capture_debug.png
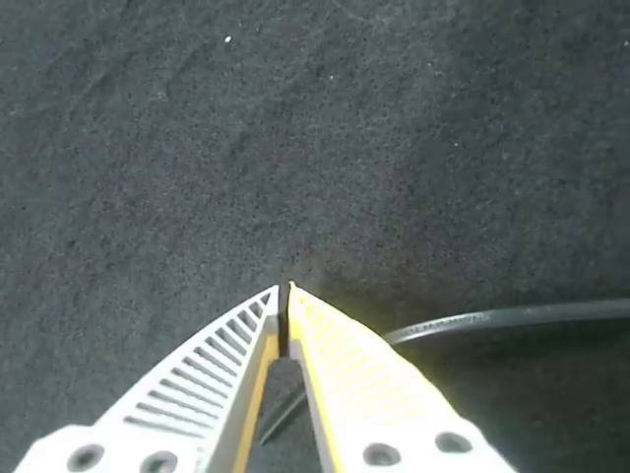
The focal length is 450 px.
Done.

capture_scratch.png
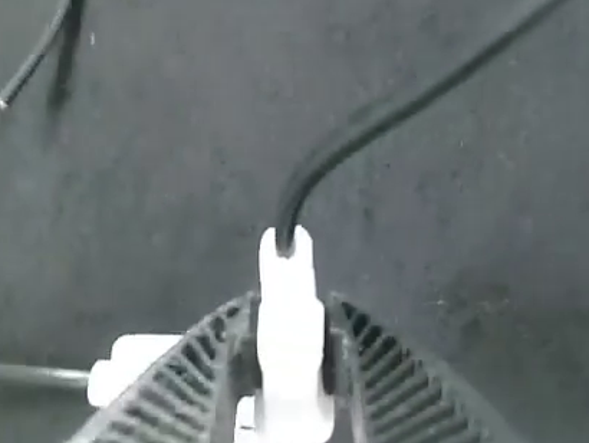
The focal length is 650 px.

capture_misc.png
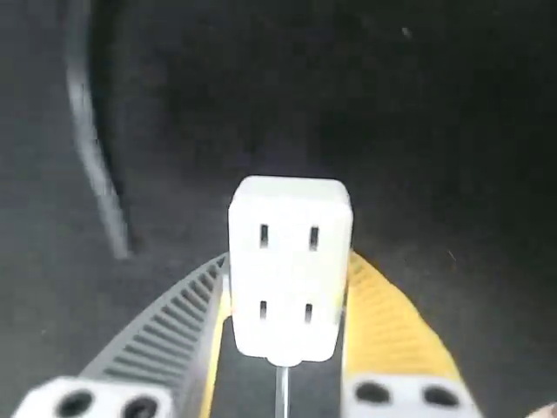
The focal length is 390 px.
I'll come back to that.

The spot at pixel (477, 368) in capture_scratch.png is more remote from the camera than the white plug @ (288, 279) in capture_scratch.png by five centimetres.
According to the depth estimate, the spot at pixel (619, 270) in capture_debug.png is eleven centimetres from the camera.
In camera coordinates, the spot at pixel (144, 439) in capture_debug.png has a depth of seven centimetres.
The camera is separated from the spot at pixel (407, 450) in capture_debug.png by seven centimetres.
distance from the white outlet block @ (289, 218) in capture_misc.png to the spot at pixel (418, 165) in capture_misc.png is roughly six centimetres
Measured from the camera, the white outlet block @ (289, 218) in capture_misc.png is ten centimetres away.
